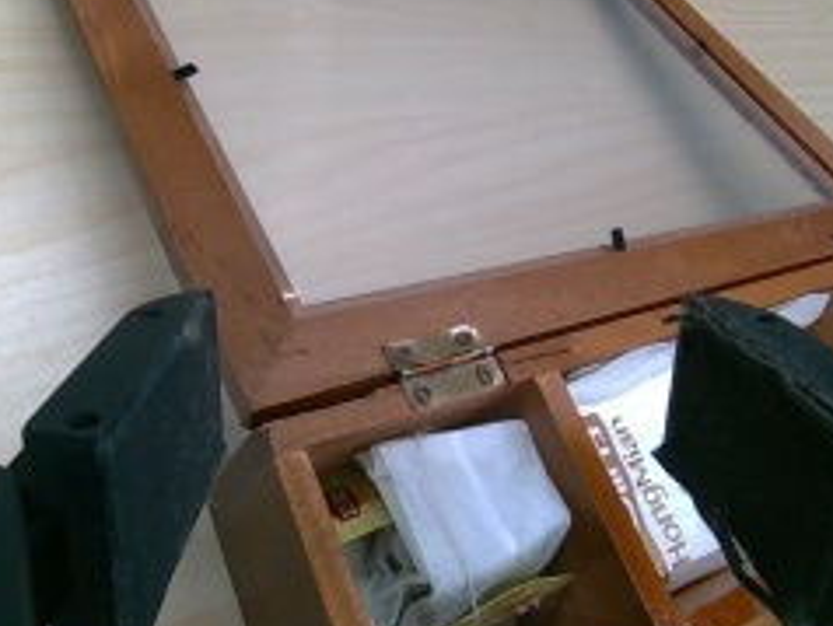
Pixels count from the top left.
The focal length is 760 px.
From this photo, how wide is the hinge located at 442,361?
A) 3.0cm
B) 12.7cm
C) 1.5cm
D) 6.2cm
C
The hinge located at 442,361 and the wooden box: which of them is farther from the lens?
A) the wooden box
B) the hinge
A
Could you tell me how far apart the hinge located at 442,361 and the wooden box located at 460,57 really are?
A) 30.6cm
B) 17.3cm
B
